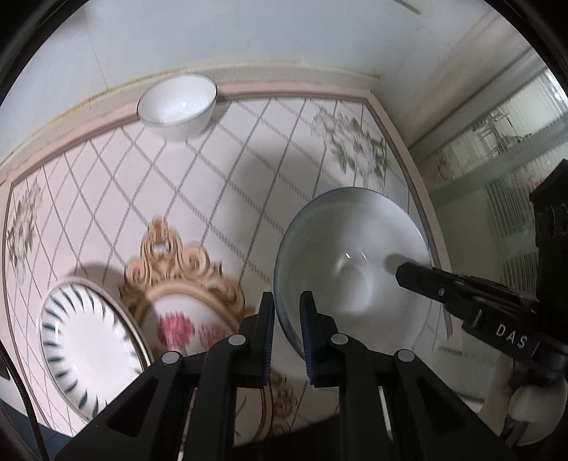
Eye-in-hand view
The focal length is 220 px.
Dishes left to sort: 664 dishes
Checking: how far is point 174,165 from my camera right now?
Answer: I'd estimate 25.6 centimetres.
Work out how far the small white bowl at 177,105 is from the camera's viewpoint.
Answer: It's roughly 25.3 centimetres from the lens.
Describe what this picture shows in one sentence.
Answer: A black gripper is at a large pale bowl above a patterned tablecloth, with a smaller white bowl and a dish with a dark leaf-like pattern also in view.
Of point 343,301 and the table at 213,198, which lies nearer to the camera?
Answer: Closer: point 343,301
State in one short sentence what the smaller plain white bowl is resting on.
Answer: The smaller plain white bowl is on the patterned tablecloth.
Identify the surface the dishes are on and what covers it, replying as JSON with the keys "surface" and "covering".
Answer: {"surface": "table", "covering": "patterned tablecloth"}
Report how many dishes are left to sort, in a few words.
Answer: 664 dishes
